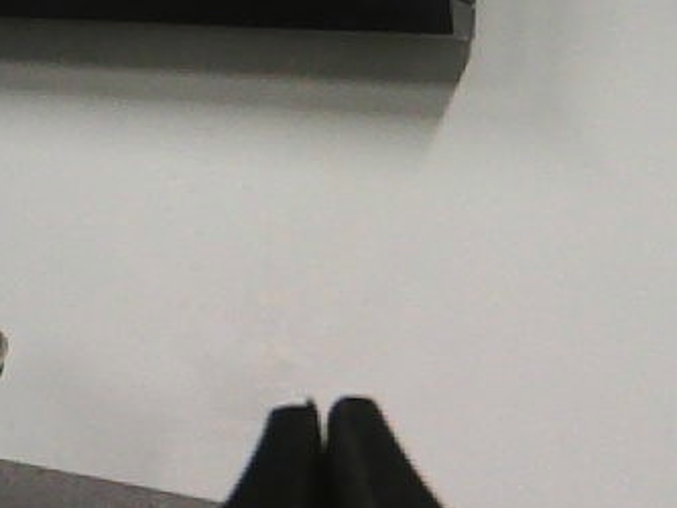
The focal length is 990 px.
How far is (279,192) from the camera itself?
61.6 cm

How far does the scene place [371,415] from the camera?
0.107 meters

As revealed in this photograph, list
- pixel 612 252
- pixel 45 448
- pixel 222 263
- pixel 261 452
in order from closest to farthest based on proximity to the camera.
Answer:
pixel 261 452 → pixel 612 252 → pixel 222 263 → pixel 45 448

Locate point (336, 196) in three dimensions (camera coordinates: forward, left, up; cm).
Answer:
(60.5, 0.1, 3.5)

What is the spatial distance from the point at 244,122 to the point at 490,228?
16.6 cm

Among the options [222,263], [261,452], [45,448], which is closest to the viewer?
[261,452]

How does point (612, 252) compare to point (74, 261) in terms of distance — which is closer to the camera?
point (612, 252)

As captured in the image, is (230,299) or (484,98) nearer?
(484,98)

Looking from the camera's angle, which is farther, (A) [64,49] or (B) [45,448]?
(B) [45,448]

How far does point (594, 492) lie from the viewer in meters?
0.583

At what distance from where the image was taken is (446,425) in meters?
0.604

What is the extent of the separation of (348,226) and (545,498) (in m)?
0.197

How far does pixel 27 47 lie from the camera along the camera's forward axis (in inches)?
25.99

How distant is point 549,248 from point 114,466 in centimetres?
33.0

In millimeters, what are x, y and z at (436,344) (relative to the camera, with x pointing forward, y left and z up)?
(599, -58, -54)

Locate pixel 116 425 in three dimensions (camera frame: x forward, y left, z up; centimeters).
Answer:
(67.9, 15.0, -11.6)

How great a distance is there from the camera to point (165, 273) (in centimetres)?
65.0

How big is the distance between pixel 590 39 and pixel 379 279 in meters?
0.185

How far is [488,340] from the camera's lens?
58.8 centimetres

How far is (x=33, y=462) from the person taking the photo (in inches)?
27.76

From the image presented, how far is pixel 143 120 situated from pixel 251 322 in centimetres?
14.7

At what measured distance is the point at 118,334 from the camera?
66.8 cm

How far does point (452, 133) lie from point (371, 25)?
9.3 cm
